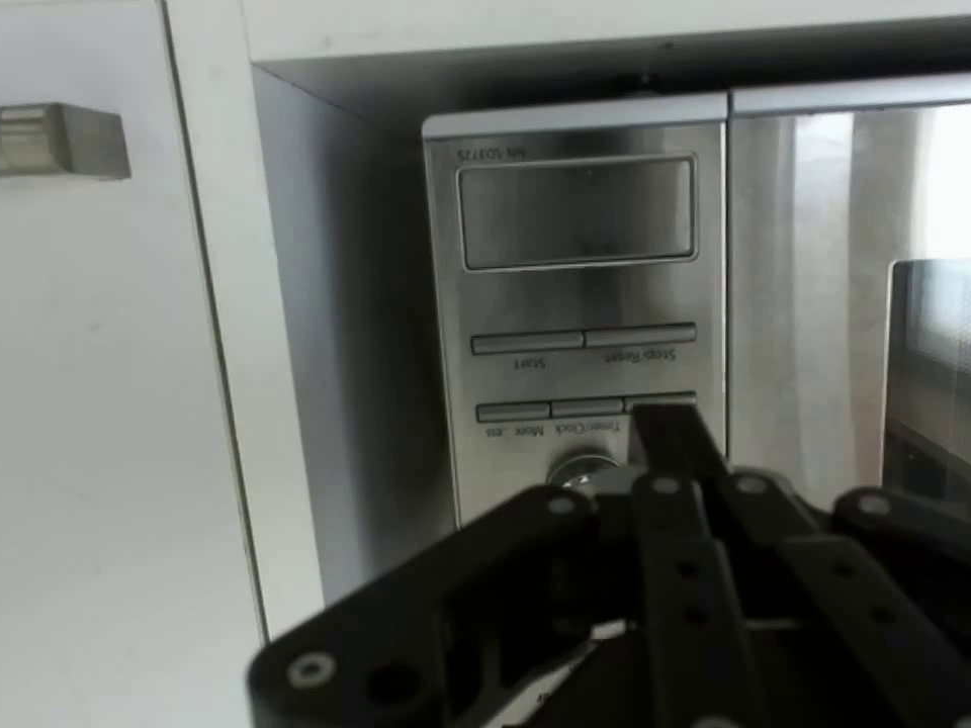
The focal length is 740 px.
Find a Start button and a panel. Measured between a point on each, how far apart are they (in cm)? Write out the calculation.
Start button: pixel (528, 345), depth ≈ 22.2 cm
Panel: pixel (581, 299), depth ≈ 21.9 cm
Gap across the image ≈ 2.0 cm
Depth gap = 22.2 − 21.9 = 0.3 cm
Total distance = √(gap across the image² + depth gap²) = √(2.0² + 0.3²) = 2.0 cm
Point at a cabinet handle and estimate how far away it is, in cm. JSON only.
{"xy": [60, 142], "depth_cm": 17.0}
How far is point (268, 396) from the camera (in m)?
0.212
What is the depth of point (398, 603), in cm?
9.6
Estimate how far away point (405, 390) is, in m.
0.344
